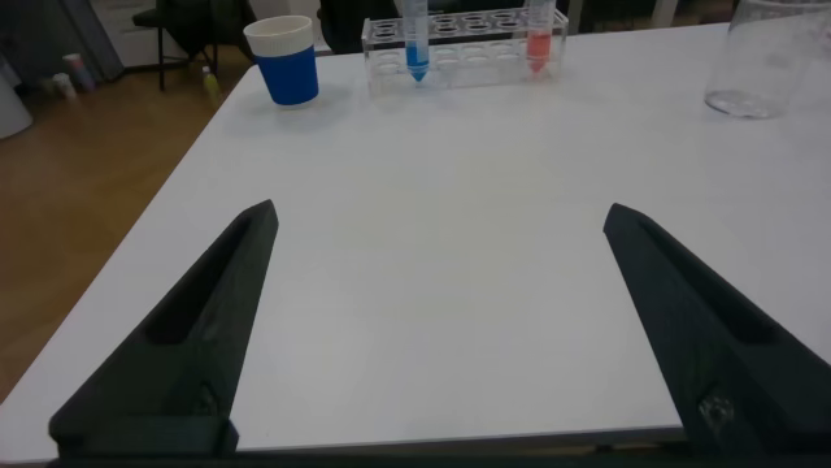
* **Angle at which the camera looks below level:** 43°
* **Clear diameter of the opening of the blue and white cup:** 6.8 cm
